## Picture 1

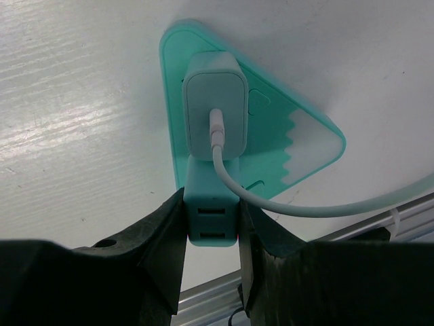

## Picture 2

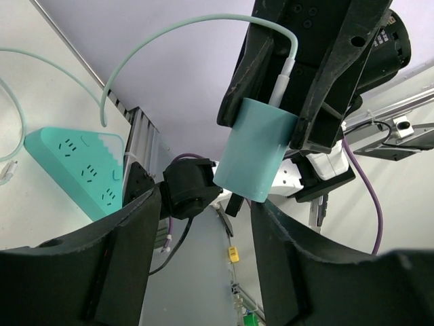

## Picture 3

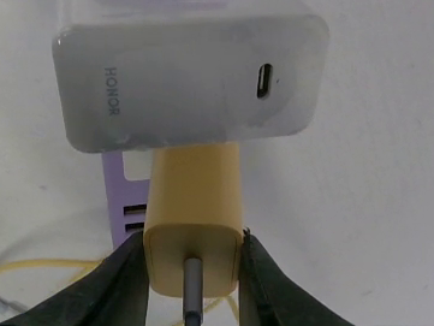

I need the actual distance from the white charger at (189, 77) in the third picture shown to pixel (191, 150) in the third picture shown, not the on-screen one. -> ~5.2 cm
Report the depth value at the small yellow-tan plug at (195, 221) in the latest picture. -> The small yellow-tan plug at (195, 221) in the latest picture sits about 12.5 cm away.
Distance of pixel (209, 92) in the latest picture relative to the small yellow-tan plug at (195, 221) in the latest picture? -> About 4.4 cm, straight-line.
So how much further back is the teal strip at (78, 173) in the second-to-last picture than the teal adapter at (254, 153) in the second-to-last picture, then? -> About 21.5 cm further away.
